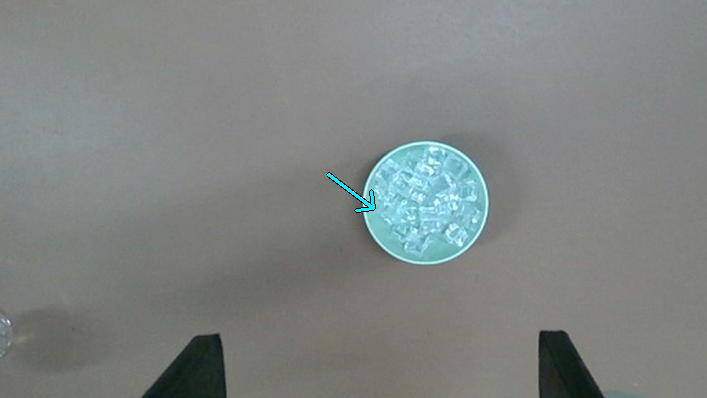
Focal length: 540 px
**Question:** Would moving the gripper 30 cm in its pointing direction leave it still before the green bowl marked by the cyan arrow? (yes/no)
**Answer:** Yes

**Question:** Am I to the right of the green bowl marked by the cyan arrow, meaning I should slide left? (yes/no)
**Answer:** Yes

